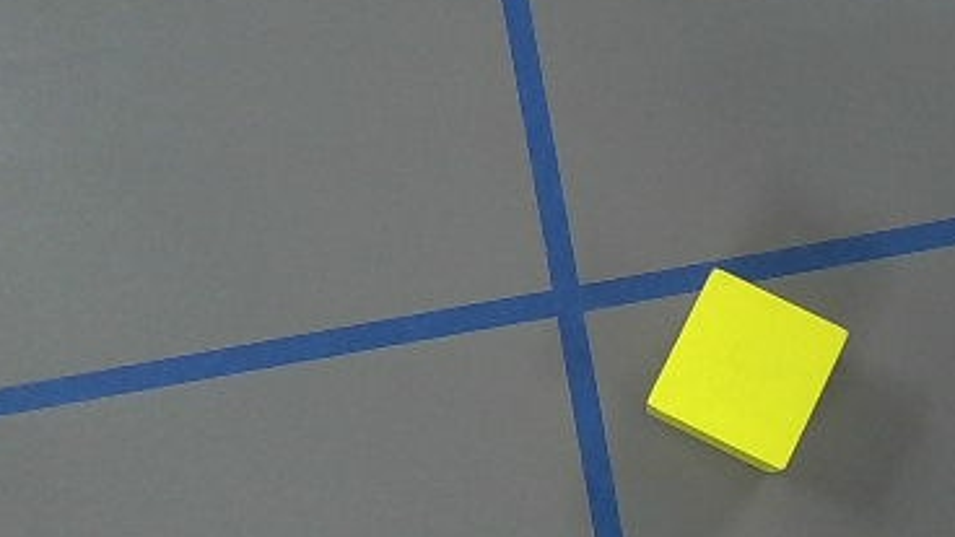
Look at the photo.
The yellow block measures 5 cm across.
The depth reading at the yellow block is 40 cm.
